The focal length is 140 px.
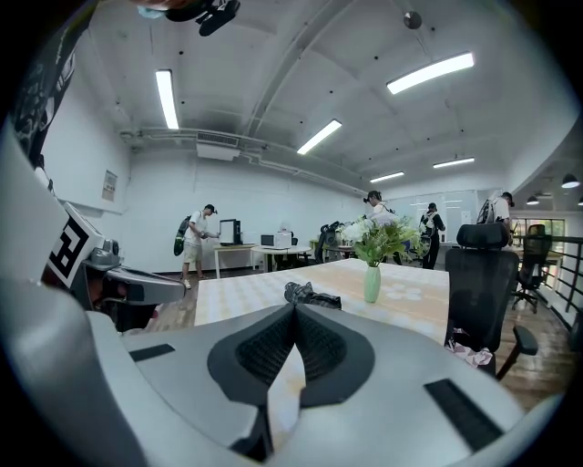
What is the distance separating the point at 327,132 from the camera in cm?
226.0

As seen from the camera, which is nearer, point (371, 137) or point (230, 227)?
point (230, 227)

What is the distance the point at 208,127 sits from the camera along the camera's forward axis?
2520 mm

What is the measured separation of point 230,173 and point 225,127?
1.213m

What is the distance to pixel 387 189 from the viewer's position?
17.918ft

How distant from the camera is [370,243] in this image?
0.415 meters

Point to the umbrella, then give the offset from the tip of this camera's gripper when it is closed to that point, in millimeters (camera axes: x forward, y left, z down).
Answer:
[310,295], offset (290, -56, 123)

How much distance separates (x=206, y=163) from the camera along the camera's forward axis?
120.21 inches

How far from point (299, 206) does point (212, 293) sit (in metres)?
4.378

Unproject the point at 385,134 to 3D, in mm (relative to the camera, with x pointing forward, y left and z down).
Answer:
(3098, -2733, -3037)

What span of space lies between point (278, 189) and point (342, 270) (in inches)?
151.18

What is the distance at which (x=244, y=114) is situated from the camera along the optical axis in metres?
2.246

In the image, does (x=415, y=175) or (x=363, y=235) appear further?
(x=415, y=175)

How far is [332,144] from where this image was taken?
3.912 meters

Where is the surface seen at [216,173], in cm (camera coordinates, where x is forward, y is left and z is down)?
(321.5, 206.7, -167.7)

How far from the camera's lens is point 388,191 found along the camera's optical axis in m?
5.422

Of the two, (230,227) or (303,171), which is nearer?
(230,227)

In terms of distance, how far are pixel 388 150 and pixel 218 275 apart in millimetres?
6243
